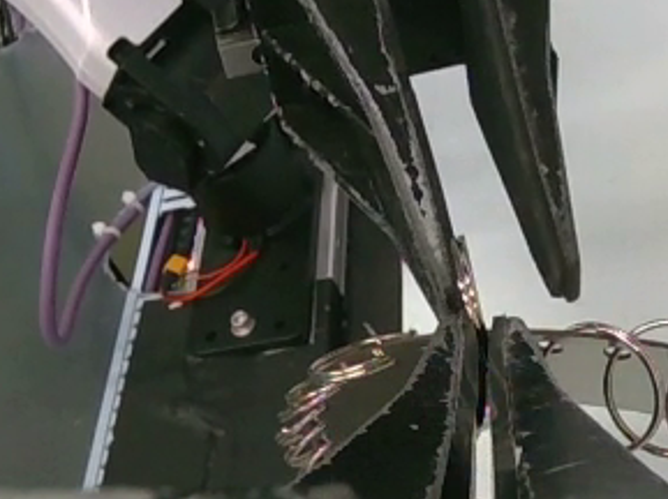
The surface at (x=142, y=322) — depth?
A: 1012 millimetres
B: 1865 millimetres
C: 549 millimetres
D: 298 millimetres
C
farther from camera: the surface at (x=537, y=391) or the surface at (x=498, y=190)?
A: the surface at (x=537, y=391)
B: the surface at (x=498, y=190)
B
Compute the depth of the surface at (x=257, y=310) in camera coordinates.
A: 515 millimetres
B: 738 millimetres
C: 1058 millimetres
A
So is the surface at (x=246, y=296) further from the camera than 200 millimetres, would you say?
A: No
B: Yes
B
